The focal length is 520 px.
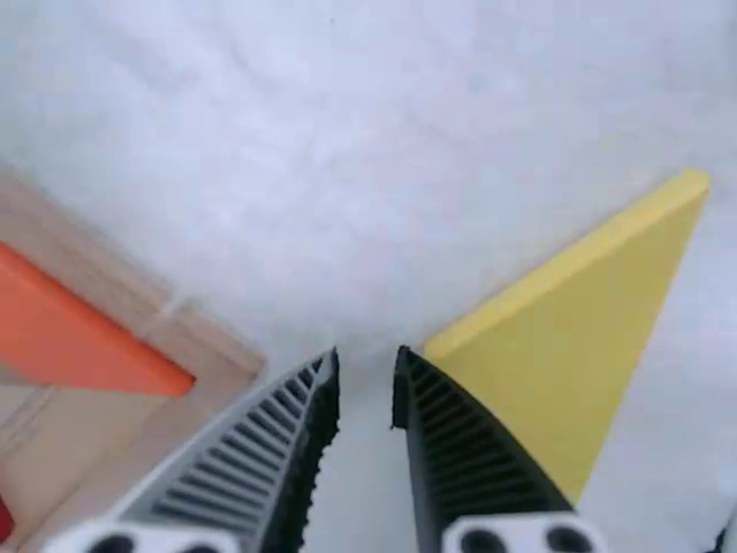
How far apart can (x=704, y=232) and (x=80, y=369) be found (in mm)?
141

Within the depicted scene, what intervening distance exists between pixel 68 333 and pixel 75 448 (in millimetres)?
49

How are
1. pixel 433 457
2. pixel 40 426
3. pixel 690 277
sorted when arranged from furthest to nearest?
pixel 40 426 > pixel 690 277 > pixel 433 457

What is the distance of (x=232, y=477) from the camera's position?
3.44 inches

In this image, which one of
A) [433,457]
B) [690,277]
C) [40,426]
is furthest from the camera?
[40,426]

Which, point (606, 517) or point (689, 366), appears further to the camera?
point (606, 517)

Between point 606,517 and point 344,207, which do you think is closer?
point 344,207

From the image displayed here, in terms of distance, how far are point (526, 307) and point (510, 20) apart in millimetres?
59

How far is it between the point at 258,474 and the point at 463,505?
0.112 ft

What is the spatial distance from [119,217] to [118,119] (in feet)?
0.07

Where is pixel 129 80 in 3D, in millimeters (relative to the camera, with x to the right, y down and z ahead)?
(-45, -38, 99)

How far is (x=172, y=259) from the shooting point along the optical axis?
0.12m

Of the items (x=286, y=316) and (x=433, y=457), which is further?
(x=286, y=316)

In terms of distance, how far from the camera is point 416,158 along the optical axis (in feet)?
0.34

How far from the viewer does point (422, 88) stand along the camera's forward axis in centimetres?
9.8

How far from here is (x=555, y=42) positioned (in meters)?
0.09

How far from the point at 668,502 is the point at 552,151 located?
113 mm

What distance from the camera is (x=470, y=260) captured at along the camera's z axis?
0.378 ft

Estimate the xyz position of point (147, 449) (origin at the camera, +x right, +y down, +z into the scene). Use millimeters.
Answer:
(-61, 48, 145)

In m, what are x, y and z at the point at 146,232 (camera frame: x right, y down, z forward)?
(-0.049, -0.010, 0.114)

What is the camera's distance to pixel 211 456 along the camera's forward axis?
91 mm

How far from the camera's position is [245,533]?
7.7cm

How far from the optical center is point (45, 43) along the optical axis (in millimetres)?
96
